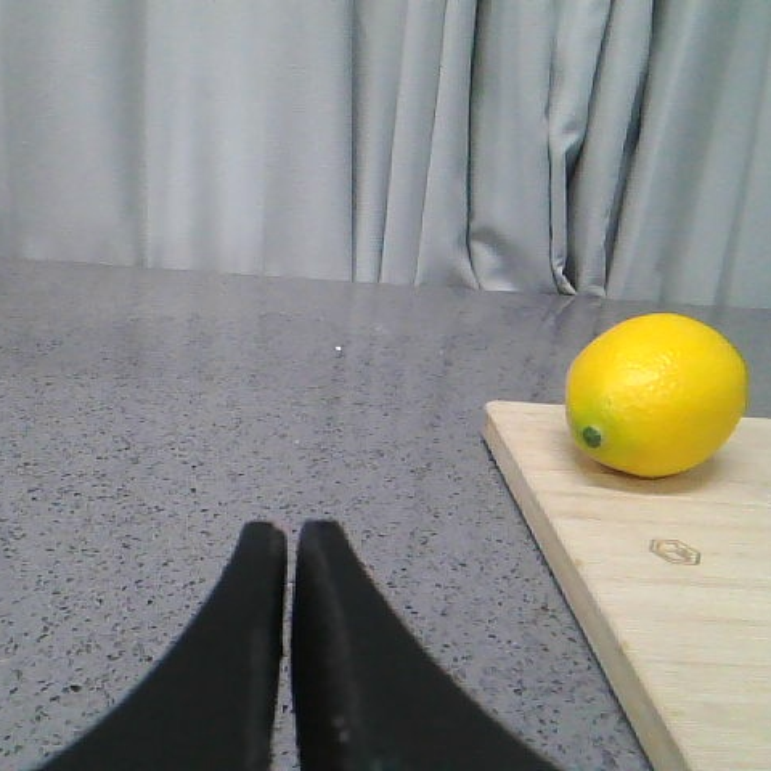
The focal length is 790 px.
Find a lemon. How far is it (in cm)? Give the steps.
Location: (657, 389)
Endpoints: (656, 314), (656, 476)
Span in the image = 476 - 314 = 162 px
Physical span ≈ 7.1 cm
Distance = focal length · physical span / span in the image = 790 · 7.1 / 162 = 34.6 cm
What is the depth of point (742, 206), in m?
0.739
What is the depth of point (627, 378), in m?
0.323
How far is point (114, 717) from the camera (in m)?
0.066
